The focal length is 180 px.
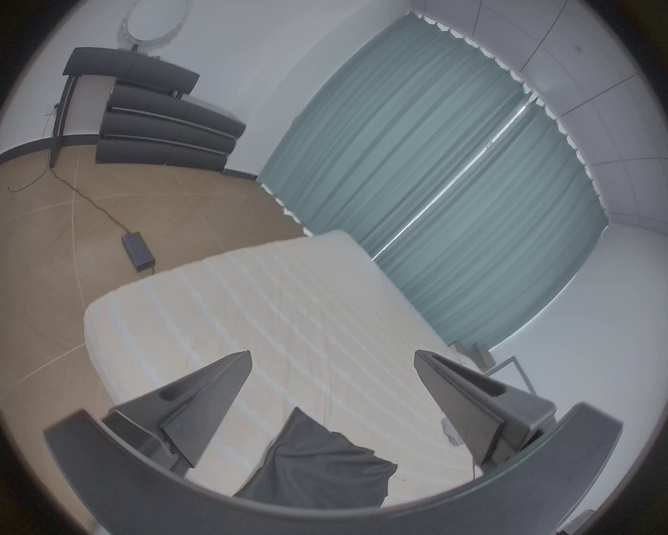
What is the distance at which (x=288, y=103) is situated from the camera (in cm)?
138.3

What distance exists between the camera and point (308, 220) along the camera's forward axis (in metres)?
1.896

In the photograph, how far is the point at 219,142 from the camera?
1263 millimetres

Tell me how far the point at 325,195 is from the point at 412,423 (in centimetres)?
184.7

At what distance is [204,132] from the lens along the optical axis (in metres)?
1.089

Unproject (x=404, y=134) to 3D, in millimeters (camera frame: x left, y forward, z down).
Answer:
(-638, 1335, -1202)

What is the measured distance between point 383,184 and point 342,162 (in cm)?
46.4

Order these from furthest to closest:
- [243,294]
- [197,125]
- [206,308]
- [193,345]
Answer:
[197,125]
[243,294]
[206,308]
[193,345]

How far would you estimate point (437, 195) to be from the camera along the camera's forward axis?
138.4cm

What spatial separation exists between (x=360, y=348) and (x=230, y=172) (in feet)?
6.666

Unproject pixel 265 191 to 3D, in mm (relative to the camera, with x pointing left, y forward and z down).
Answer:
(833, 2054, -940)

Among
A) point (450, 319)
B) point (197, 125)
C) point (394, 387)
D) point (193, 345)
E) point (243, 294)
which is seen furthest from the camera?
point (450, 319)

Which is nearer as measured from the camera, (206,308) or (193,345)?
(193,345)

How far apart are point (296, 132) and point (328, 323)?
2031 mm

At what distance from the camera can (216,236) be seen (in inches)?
41.14

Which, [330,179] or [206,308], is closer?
[206,308]

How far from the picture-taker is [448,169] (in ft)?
4.203

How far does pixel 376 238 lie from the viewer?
168.9 cm

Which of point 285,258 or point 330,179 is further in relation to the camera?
point 330,179

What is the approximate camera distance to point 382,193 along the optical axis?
5.113ft

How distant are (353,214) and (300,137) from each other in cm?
103.9

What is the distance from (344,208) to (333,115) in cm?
99.8

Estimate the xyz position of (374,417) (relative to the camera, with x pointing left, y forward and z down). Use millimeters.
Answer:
(-115, 408, 418)
